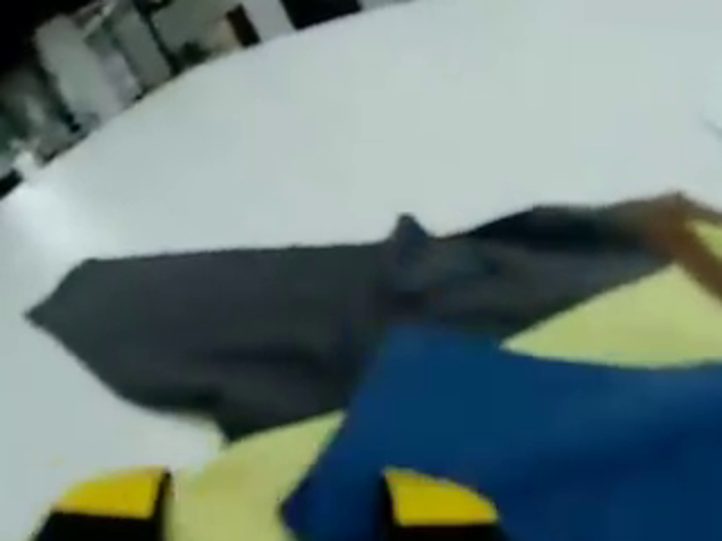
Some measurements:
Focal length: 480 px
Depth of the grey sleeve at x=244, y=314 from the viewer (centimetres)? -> Depth: 23.8 cm.
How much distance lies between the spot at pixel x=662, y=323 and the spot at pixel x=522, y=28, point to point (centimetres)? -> I get 47.8 cm.
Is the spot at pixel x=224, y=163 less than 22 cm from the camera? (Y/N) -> N.
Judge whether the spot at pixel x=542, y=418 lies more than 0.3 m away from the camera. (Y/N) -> N.
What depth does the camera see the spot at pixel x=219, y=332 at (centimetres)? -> Close to 23.2 cm.
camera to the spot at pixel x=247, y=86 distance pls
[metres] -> 0.791 m from the camera.
